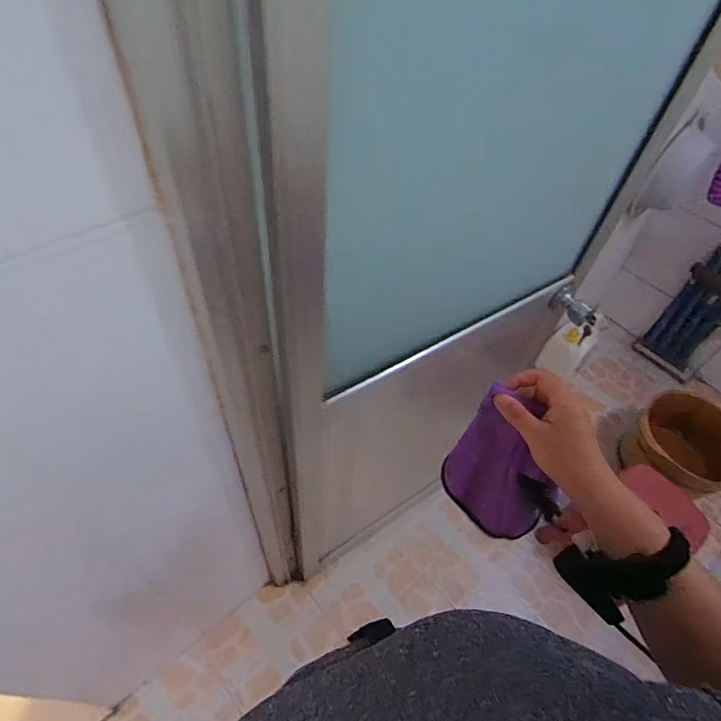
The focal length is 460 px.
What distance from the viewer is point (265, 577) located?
4.019 ft

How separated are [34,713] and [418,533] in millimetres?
992

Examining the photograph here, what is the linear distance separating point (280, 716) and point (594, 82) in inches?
32.65

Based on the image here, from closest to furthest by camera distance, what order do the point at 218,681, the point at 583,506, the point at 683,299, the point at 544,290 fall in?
the point at 583,506
the point at 544,290
the point at 218,681
the point at 683,299

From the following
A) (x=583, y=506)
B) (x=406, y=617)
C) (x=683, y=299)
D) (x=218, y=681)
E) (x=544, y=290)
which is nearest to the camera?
(x=583, y=506)

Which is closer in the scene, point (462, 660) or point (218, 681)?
point (462, 660)

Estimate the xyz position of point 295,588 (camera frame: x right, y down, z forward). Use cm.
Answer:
(-17.6, 61.9, 125.1)

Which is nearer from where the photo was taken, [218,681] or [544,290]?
[544,290]

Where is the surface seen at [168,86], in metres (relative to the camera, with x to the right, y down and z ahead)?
(-0.132, -0.188, 0.317)

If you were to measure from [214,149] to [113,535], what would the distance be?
3.201 ft

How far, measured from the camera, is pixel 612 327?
1777 millimetres

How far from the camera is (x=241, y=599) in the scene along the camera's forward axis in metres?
1.202

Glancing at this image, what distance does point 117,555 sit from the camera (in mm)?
1029

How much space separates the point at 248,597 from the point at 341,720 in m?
1.077

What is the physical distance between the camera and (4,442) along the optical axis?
0.869 metres

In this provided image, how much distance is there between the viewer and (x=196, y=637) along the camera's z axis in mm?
1143

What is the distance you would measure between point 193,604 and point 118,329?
2.281 feet

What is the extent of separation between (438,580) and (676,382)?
117.5 centimetres

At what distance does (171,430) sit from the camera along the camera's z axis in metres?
1.100

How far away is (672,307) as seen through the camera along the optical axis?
1.656 m

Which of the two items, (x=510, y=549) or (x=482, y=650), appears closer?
(x=482, y=650)

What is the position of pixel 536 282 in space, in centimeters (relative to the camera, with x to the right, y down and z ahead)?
(33.2, -14.7, 86.8)

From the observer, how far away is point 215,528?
117.1 cm
